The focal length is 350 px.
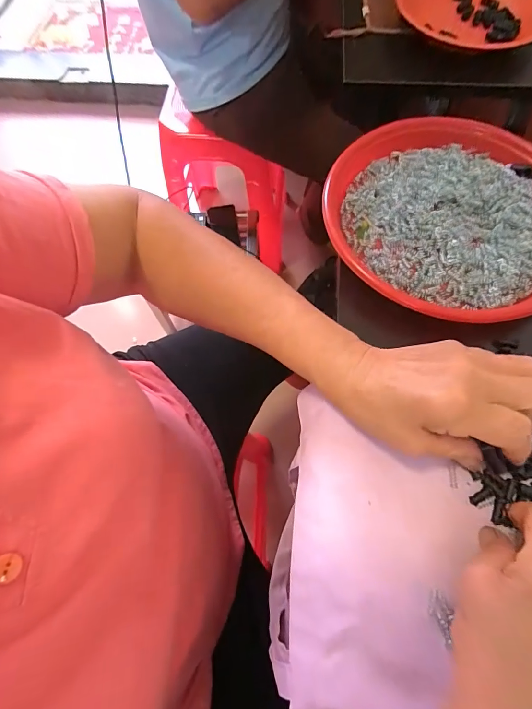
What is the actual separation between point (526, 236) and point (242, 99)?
0.66 metres

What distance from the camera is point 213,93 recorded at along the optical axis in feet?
2.51

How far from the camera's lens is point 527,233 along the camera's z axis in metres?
0.33

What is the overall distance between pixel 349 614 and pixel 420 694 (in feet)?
0.17

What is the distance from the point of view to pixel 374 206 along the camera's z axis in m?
0.36

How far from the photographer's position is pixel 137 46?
1.85m

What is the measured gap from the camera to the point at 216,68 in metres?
0.73

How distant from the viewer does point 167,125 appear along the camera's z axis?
0.89 metres

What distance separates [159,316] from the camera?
1.09 metres

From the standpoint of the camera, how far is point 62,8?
1922 mm

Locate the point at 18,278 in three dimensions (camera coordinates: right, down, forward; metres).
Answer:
(-0.145, -0.043, 0.213)

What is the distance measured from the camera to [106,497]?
0.661 ft

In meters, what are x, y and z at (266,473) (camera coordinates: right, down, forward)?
(0.005, 0.308, 0.882)

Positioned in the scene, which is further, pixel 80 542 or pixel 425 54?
pixel 425 54

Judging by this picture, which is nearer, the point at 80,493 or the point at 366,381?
the point at 80,493

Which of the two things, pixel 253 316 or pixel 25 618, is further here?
pixel 253 316

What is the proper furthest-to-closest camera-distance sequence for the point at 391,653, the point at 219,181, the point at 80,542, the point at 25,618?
the point at 219,181, the point at 391,653, the point at 80,542, the point at 25,618

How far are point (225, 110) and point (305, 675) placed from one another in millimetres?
903

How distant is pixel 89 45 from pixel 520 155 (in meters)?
2.25

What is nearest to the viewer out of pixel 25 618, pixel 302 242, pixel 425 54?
pixel 25 618

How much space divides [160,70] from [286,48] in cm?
109.5

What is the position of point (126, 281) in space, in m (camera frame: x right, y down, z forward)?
(-0.118, -0.060, 0.308)

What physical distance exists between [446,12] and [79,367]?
2.226 ft
